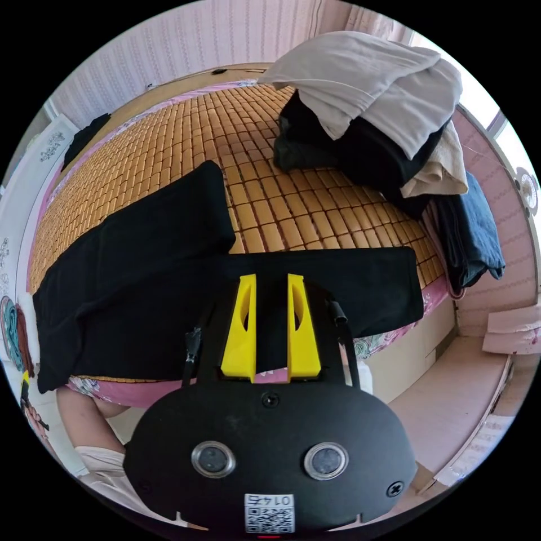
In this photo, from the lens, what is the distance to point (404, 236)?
0.26 m

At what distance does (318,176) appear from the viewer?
0.28 meters

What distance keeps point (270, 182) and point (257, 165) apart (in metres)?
0.06

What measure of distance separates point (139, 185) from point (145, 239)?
0.687ft

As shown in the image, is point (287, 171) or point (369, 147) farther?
point (287, 171)

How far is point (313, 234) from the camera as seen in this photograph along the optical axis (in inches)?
9.88

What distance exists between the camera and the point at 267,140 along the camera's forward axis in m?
0.30

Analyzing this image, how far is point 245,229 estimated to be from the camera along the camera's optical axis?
0.25 m

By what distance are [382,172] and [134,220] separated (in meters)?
0.46

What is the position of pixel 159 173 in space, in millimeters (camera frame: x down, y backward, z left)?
(-251, -283, 274)

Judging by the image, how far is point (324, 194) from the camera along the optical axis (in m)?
0.27

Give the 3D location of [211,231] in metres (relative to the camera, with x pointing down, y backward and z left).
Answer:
(-0.067, -0.225, 0.091)

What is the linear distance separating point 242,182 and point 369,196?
267mm

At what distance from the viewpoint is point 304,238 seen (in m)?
0.25

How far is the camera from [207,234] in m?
0.22

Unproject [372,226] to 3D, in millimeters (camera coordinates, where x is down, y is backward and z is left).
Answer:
(-94, -261, -196)

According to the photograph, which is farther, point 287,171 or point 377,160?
point 287,171

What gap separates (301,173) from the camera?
0.28m

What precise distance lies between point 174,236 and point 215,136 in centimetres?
31.6

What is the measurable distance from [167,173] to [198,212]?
0.20m

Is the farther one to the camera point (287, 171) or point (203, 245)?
point (287, 171)
